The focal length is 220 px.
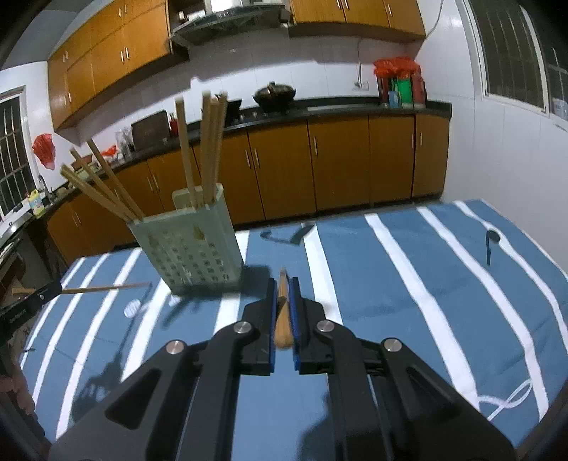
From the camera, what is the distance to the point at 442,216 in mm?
387

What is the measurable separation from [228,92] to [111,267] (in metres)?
1.757

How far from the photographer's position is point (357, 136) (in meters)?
1.306

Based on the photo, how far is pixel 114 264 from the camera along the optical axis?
0.407 m

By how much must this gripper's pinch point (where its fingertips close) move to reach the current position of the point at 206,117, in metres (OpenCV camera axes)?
(-0.063, -0.128, 0.022)

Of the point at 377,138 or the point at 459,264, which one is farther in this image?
the point at 377,138

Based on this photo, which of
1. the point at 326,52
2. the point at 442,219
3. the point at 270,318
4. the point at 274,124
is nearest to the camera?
the point at 270,318

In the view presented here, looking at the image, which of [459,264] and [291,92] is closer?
[459,264]

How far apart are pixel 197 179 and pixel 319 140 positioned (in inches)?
34.55

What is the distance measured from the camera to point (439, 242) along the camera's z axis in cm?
32.5

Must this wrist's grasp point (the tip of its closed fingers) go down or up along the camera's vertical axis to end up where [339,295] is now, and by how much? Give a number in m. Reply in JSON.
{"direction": "down", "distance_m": 0.051}

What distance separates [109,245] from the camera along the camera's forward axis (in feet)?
5.331

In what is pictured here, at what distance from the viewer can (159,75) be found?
1.397 metres

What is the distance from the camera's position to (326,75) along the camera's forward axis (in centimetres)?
152.3

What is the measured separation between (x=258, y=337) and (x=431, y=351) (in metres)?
0.228

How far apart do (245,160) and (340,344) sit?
1428 millimetres

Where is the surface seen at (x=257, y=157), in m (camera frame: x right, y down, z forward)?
(-0.166, -0.484, 1.371)

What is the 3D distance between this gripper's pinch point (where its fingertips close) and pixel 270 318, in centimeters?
4.5

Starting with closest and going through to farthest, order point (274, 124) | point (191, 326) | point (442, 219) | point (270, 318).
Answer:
point (270, 318) < point (191, 326) < point (442, 219) < point (274, 124)

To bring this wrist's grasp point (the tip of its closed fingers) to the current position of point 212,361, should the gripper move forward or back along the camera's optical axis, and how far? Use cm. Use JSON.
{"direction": "back", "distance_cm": 7.3}

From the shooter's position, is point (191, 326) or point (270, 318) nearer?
point (270, 318)

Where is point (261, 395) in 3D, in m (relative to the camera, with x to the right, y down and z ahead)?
(-0.021, 0.171, 0.178)

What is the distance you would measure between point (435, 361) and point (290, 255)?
0.275m

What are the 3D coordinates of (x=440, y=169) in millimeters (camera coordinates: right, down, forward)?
(1326, -517, 1422)

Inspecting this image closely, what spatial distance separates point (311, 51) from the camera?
1.403 metres

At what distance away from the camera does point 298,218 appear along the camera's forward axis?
1.669 m

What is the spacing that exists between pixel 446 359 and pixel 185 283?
36.8 cm
